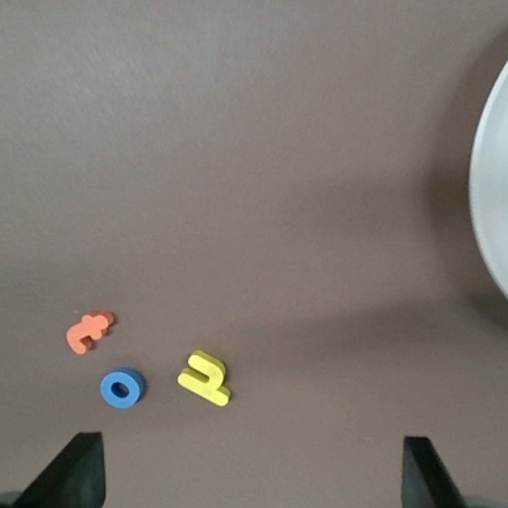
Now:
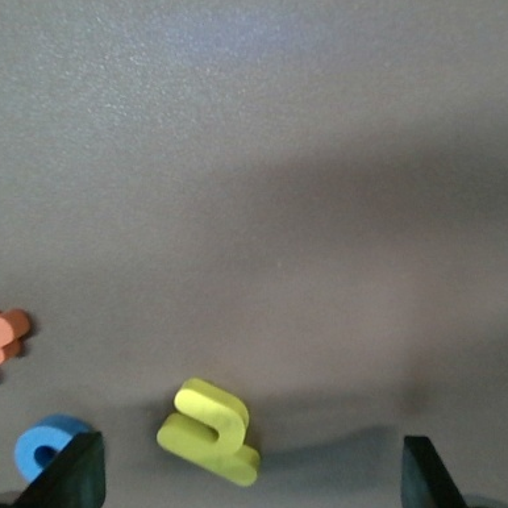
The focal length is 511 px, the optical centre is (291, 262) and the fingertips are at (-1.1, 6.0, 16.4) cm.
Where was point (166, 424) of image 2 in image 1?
[182, 373]
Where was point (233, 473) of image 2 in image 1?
[216, 399]
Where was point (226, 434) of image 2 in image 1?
[213, 379]
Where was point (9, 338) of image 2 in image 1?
[105, 326]
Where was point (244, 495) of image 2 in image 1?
[221, 410]
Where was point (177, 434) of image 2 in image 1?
[188, 378]
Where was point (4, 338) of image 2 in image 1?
[102, 325]
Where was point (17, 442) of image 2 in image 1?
[102, 381]
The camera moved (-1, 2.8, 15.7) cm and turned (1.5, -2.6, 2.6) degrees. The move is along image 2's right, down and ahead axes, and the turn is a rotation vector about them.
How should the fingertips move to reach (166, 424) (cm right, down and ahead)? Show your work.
Match in image 1: (182, 373)
Lens distortion: small
Without the rotation = (182, 373) rotated by (-1.5, 2.6, -2.6) degrees = (211, 390)
Parallax in x = 211 − 166 = 45 px
Pixels from centre = 211 − 291 = -80 px
Depth = (focal length × move right − pixels from centre × move ahead) ÷ parallax = (511 × (-1) − (-80) × 15.7) ÷ 45 = (-511 − (-1256)) ÷ 45 = 745 ÷ 45 = 16.6 cm
Right of the camera = (x − centre x) × depth ÷ focal length = (166 − 291) × 16.6 ÷ 511 = -4.1 cm
Down from the camera = (y − centre y) × depth ÷ focal length = (424 − 262) × 16.6 ÷ 511 = 5.3 cm
From the fingertips = (right, down, depth) − fingertips = (-4.1, 5.3, 16.6) − (-1.1, 6.0, 16.4) = (-3.0, -0.7, 0.2) cm
Between the fingers? maybe
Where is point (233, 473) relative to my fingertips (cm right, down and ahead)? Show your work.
Match in image 1: (216, 399)
Lens distortion: small
Without the rotation = (216, 399) rotated by (-1.5, 2.6, -2.6) degrees = (246, 415)
Parallax in y = 415 − 473 = -58 px
Pixels from centre = 415 − 262 = 153 px
Depth = (focal length × move down − pixels from centre × move ahead) ÷ parallax = (511 × 2.8 − 153 × 15.7) ÷ (-58) = (1430.8 − 2402.1) ÷ (-58) = -971.3 ÷ (-58) = 16.7 cm
Right of the camera = (x − centre x) × depth ÷ focal length = (233 − 291) × 16.7 ÷ 511 = -1.9 cm
Down from the camera = (y − centre y) × depth ÷ focal length = (473 − 262) × 16.7 ÷ 511 = 6.9 cm
From the fingertips = (right, down, depth) − fingertips = (-1.9, 6.9, 16.7) − (-1.1, 6.0, 16.4) = (-0.8, 0.9, 0.3) cm
Between the fingers? yes
